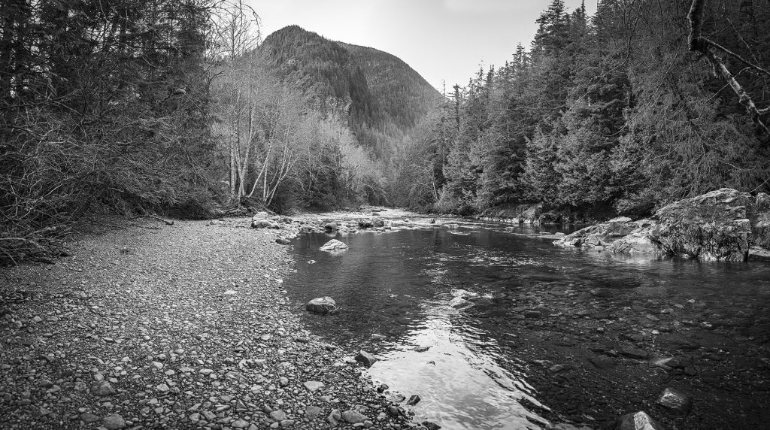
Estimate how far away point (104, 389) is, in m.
3.03
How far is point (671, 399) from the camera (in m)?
3.59
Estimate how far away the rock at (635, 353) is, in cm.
473.8
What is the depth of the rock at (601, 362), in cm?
448.4
